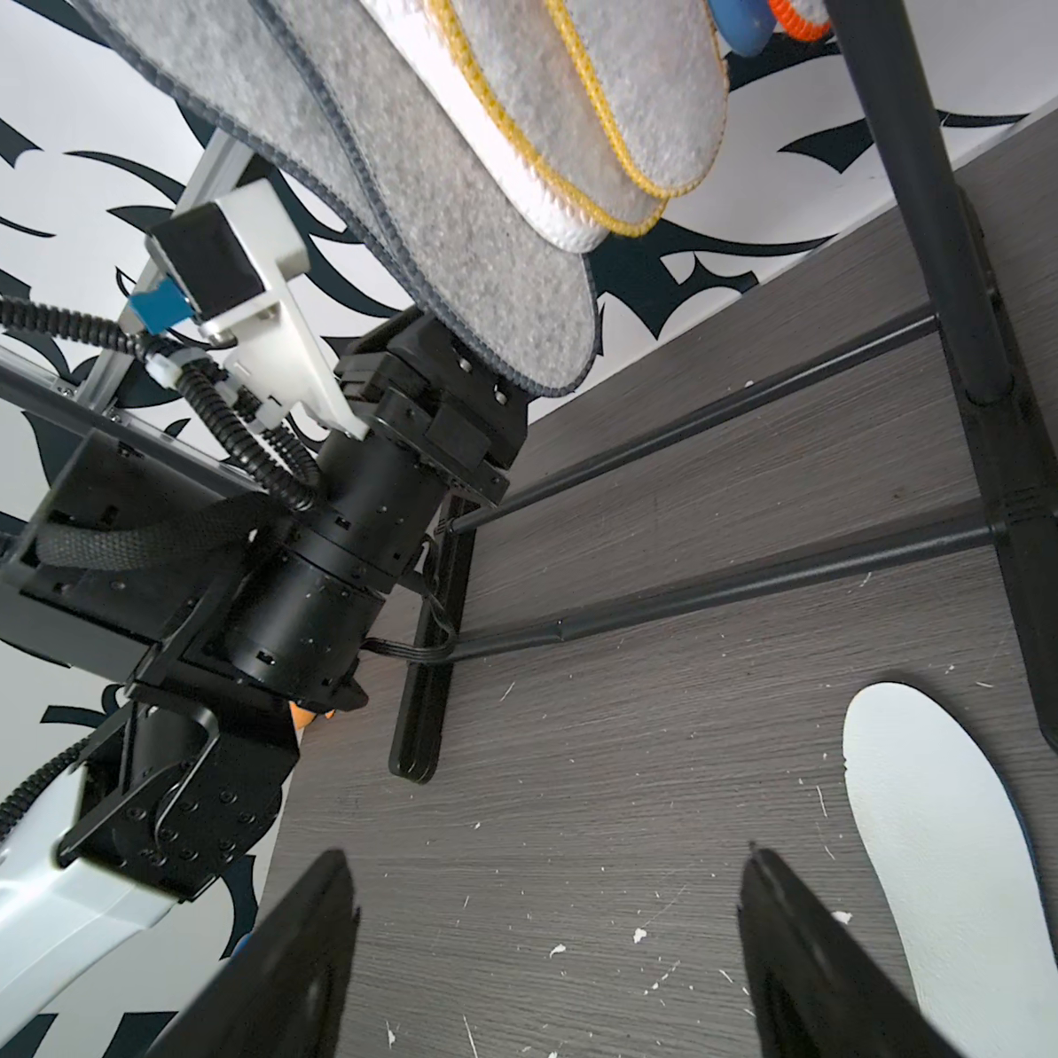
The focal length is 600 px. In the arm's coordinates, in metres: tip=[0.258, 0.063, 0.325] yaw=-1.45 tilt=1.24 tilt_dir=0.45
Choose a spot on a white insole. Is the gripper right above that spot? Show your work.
White insole: at (943, 855)
Going straight down, the gripper lands at: (1019, 975)
Offset right in the picture ≈ -0.014 m
Offset up in the picture ≈ 0.048 m
Picture right, in the arm's axes = (cos(yaw), sin(yaw)) = (cos(-1.45), sin(-1.45)) = (0.121, -0.993)
Picture up, in the arm's axes = (-sin(yaw), cos(yaw)) = (0.993, 0.121)
Move = offset right × picture right + offset up × picture up = -0.014 × (0.121, -0.993) + 0.048 × (0.993, 0.121) = (0.046, 0.020) m
Goal = tip + move = (0.258, 0.063) + (0.046, 0.020) = (0.304, 0.083) m
Distance to move = √(0.046² + 0.020²) = 0.050 m
Lined up (within 0.02 m)? 0.050 ≥ 0.02, so no
